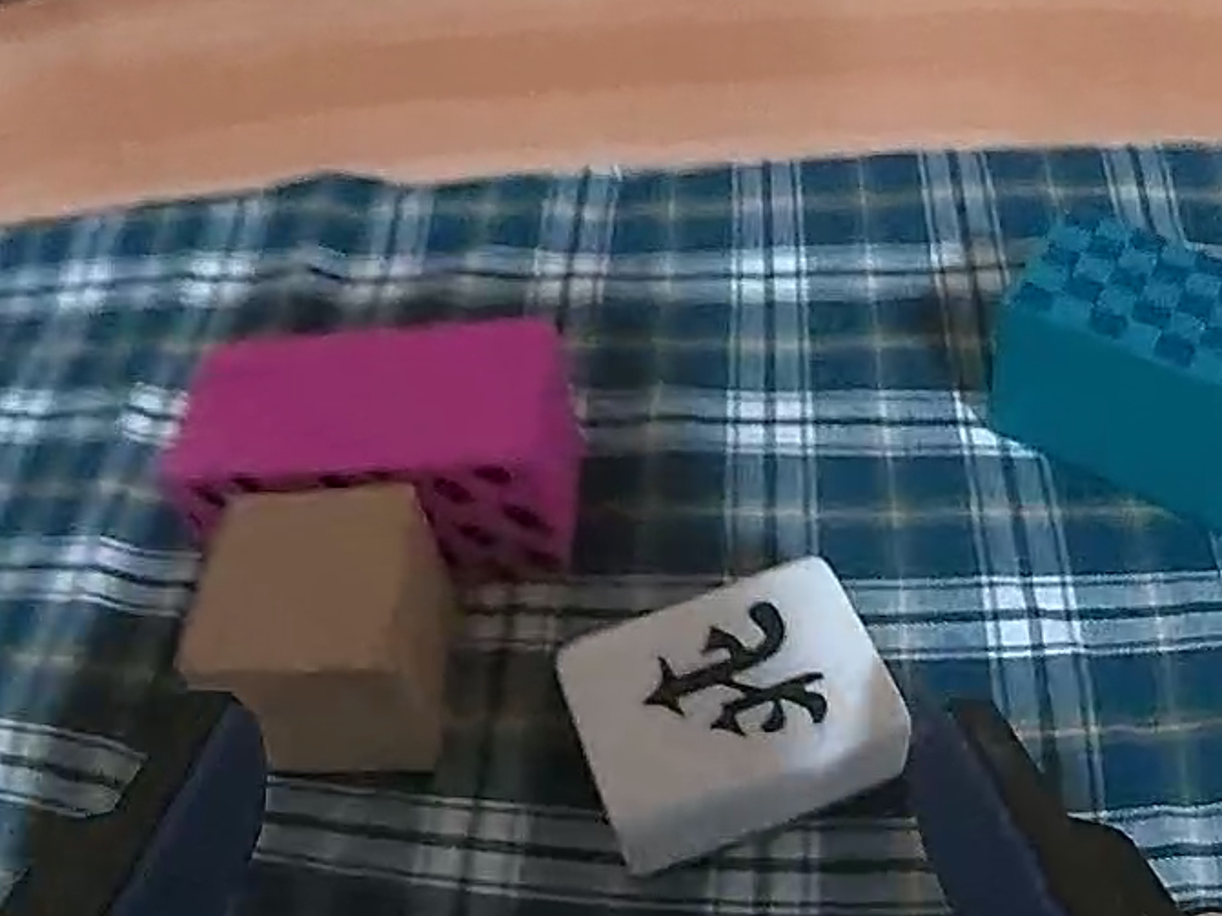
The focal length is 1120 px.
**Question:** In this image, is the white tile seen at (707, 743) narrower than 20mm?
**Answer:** no

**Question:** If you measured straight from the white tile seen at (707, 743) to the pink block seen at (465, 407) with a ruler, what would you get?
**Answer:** 60mm

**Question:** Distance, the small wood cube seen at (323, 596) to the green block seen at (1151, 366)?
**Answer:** 119mm

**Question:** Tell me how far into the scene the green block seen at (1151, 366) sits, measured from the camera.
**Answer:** 147mm

